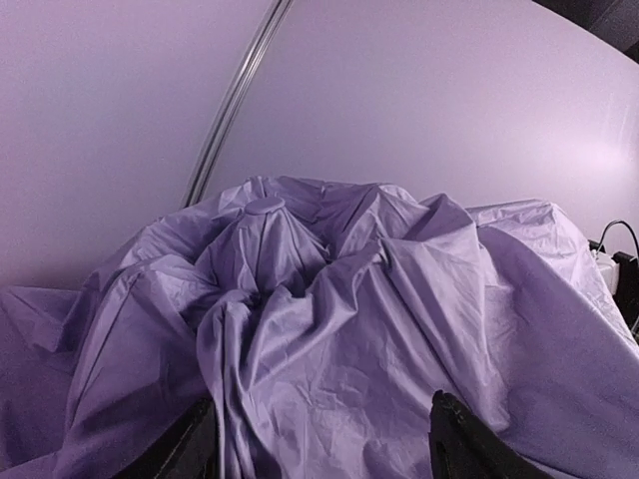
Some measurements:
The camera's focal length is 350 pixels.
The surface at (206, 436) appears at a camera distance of 3 inches.
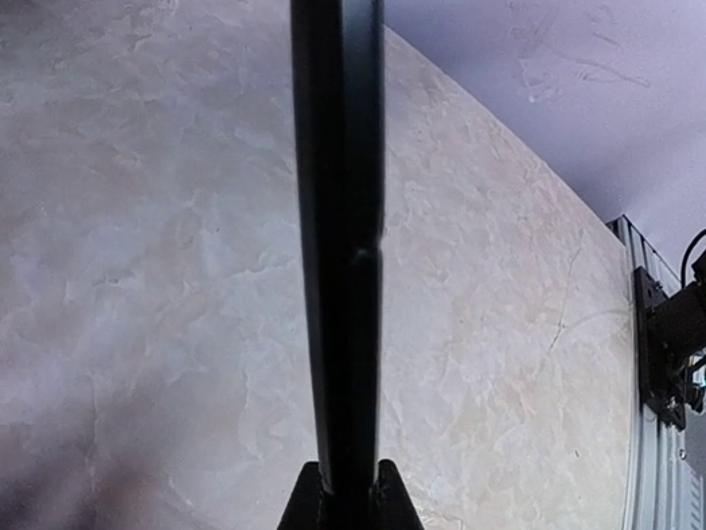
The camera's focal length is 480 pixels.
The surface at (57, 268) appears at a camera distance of 6 inches.
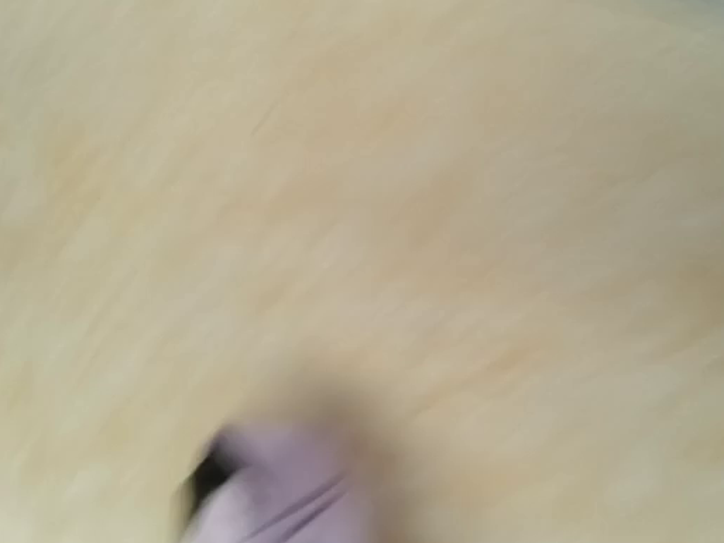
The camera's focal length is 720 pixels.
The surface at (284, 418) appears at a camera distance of 13 inches.
